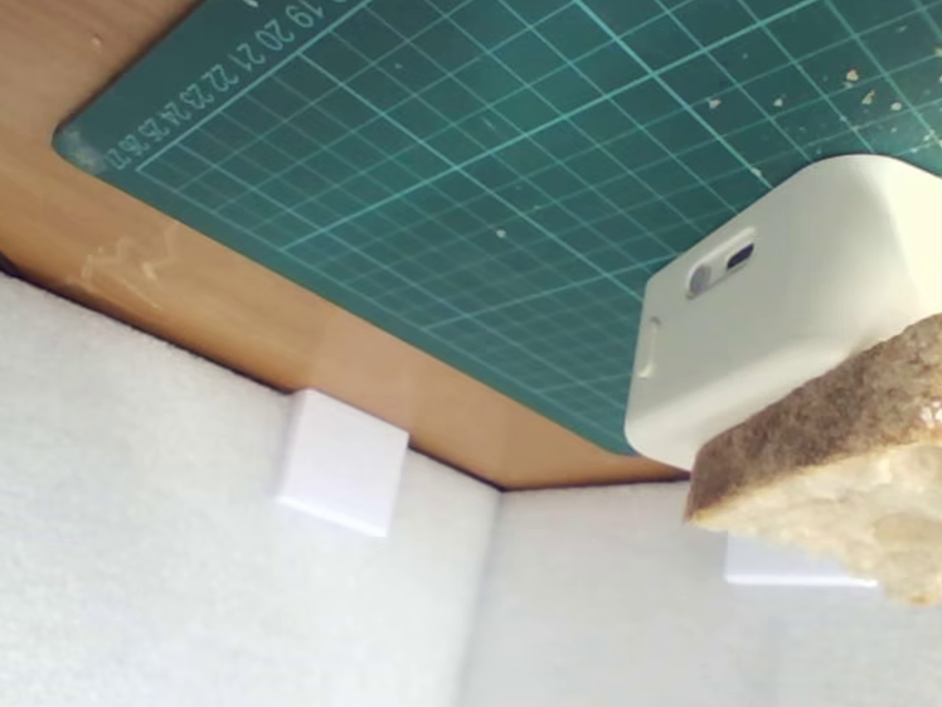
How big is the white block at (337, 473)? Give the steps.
Real size ~ 6.5 cm
Edges: (326, 520), (354, 409)
Apparent size = sqrt((354 - 326)**2 + (520 - 409)**2) = 114 px
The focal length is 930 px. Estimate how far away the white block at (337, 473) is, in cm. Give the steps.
Depth = focal length * real size / apparent size = 930 * 6.5 / 114 = 53.0 cm
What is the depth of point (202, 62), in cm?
26.9
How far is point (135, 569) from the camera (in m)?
0.455
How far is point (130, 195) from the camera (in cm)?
35.7
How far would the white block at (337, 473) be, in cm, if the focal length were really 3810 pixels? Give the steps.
Depth = focal length * real size / apparent size = 3810 * 6.5 / 114 = 217.2 cm
